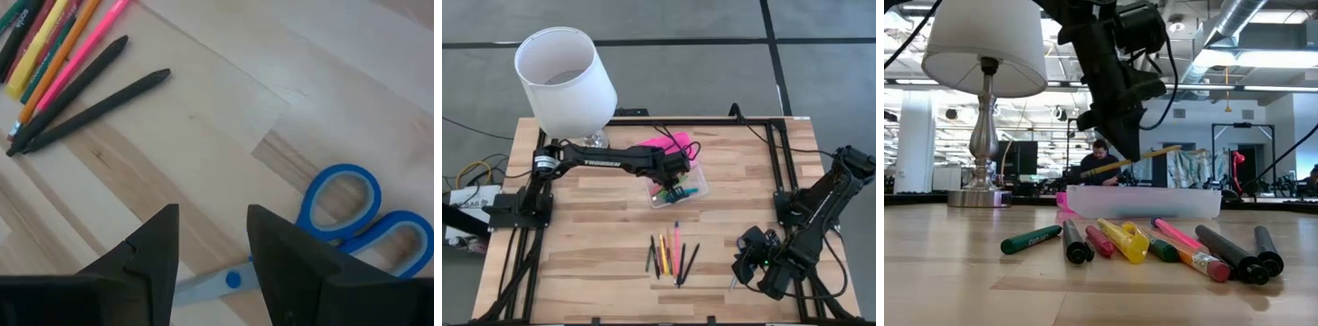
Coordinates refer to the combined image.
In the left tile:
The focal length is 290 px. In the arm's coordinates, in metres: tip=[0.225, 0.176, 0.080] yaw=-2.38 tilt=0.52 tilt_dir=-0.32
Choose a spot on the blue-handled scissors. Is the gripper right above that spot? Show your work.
Blue-handled scissors: pixel (357, 217)
Going straight down, the gripper lands at: (238, 204)
Error right in the image ≈ 0.072 m
Error up in the image ≈ -0.007 m
Image right, in the arm's axes = (cos(yaw), sin(yaw)) = (cos(-2.38), sin(-2.38)) = (-0.724, -0.690)
Image up, in the arm's axes = (-sin(yaw), cos(yaw)) = (0.690, -0.724)
Move = error right * image right + error up * image up = 0.072 * (-0.724, -0.690) + (-0.007) * (0.690, -0.724) = (-0.057, -0.045) m
New position = tip + move = (0.225, 0.176) + (-0.057, -0.045) = (0.168, 0.131) m
Distance to move = sqrt((-0.057)^2 + (-0.045)^2) = 0.073 m
Lined up (within 0.02 m)? 0.073 >= 0.02, so no
